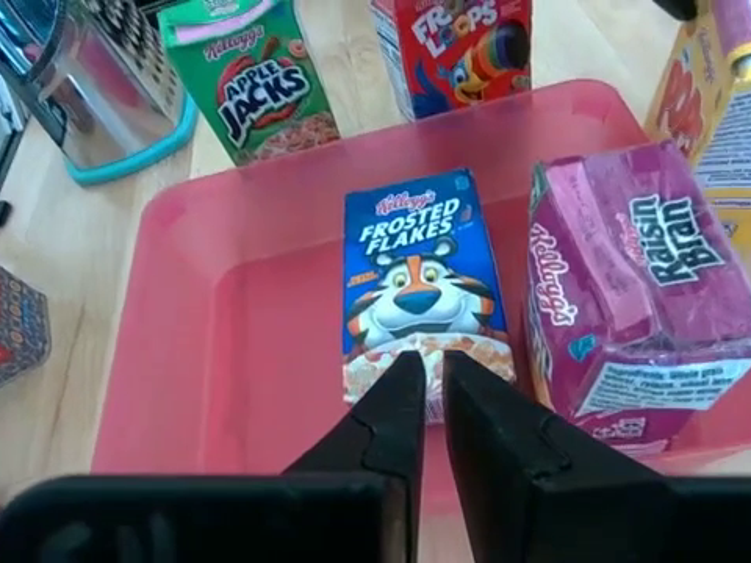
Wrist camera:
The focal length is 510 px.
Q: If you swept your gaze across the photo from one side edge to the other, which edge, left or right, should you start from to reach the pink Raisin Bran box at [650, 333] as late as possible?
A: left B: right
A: A
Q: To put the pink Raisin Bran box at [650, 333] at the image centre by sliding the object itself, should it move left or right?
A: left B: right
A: A
